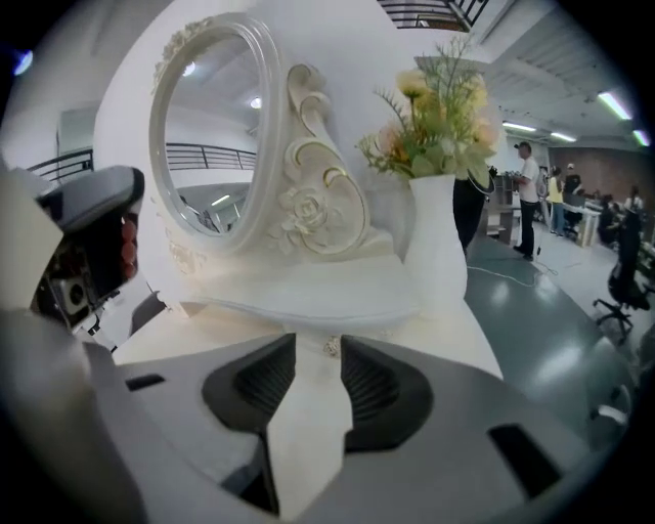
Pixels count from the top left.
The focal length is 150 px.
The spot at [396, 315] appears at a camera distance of 14.2 centimetres.
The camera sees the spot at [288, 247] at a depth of 29.0 centimetres.
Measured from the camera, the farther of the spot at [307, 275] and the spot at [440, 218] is the spot at [307, 275].
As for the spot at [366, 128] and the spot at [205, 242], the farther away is the spot at [205, 242].
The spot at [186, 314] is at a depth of 37.4 centimetres.
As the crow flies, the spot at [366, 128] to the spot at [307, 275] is 24.7 centimetres.
